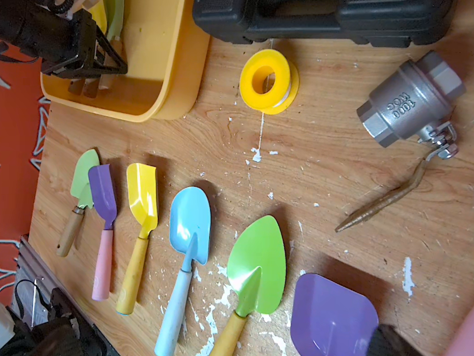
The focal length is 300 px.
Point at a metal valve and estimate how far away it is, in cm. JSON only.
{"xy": [406, 109], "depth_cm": 21.8}
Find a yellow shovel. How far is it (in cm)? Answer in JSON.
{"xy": [141, 173], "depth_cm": 44.0}
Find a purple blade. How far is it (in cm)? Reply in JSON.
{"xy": [334, 320], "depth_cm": 27.3}
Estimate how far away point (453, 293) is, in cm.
23.0
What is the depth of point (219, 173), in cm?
37.7
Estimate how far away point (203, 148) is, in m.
0.397
